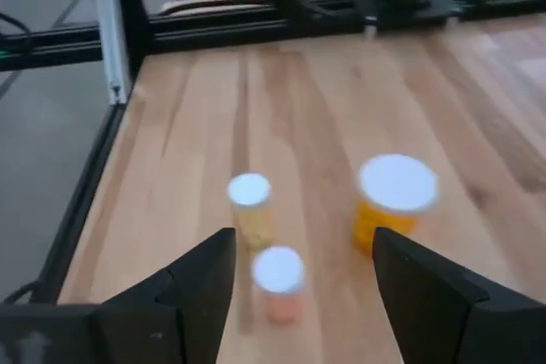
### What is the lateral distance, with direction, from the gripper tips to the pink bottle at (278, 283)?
Left: 5 mm

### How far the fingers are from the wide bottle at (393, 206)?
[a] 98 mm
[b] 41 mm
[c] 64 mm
[a]

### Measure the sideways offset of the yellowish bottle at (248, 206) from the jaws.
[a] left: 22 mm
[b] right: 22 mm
[a]

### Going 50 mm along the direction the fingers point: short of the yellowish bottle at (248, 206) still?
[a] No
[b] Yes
[b]

